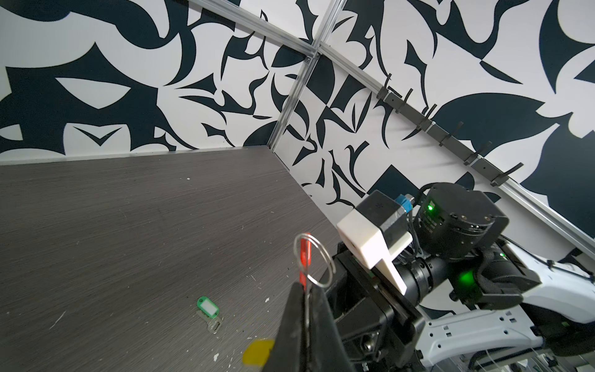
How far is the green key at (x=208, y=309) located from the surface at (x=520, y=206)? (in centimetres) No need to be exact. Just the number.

76

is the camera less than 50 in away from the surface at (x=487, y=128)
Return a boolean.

true

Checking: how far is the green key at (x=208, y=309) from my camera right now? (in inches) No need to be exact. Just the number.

16

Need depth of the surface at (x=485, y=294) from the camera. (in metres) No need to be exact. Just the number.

0.21

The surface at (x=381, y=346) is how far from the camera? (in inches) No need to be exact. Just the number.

7

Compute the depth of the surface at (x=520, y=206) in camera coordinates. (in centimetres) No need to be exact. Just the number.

52

